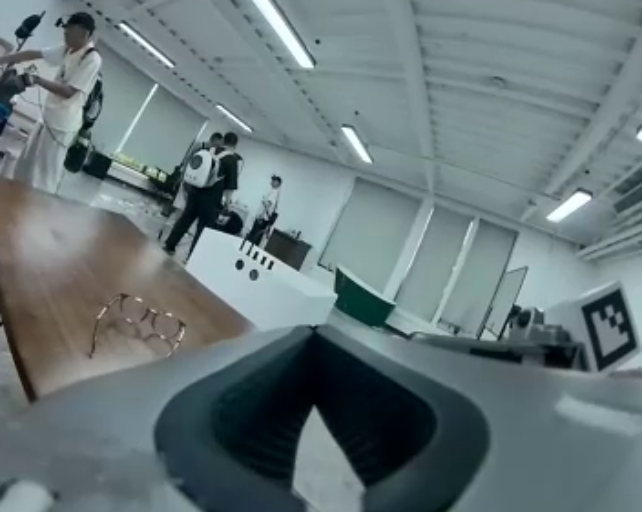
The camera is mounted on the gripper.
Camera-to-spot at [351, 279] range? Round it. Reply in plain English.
I'd estimate 15 ft.
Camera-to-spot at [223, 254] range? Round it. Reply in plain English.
I'd estimate 9 ft.
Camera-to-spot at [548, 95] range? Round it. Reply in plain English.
I'd estimate 6 ft.
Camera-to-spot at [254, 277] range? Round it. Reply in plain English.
I'd estimate 8 ft.
